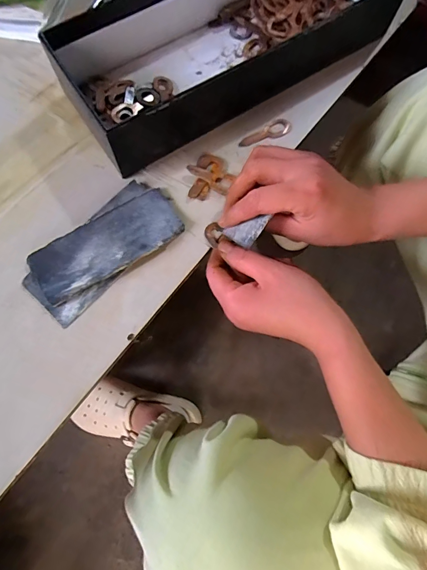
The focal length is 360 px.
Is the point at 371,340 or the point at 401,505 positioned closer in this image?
the point at 401,505

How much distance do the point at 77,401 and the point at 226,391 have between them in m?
0.47

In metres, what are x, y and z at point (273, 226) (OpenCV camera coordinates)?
(0.054, -0.053, 0.323)

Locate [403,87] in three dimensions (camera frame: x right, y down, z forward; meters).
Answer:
(0.222, -0.230, 0.417)

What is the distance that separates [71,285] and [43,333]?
1.84 inches

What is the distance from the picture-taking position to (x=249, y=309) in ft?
0.94

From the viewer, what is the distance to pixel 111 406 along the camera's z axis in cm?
63.3

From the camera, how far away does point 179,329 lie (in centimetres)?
73.1

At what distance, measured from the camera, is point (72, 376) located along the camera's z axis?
11.62 inches

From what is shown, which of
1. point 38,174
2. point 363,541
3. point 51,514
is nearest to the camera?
point 363,541

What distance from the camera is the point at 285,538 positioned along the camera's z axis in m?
0.24

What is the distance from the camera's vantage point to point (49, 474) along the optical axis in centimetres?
66.0

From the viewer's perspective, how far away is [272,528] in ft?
0.78

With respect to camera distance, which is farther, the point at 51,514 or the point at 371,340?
the point at 371,340

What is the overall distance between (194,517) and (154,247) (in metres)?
0.21

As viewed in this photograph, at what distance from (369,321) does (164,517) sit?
0.65m

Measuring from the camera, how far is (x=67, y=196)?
33.5cm

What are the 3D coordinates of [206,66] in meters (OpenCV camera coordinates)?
(-0.008, -0.232, 0.381)

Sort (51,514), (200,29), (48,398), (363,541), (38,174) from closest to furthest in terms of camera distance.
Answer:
1. (363,541)
2. (48,398)
3. (38,174)
4. (200,29)
5. (51,514)

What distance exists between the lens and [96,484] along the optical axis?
0.67 metres

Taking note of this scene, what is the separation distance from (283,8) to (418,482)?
444mm

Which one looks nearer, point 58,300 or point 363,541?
point 363,541

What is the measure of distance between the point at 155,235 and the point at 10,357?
0.520 ft
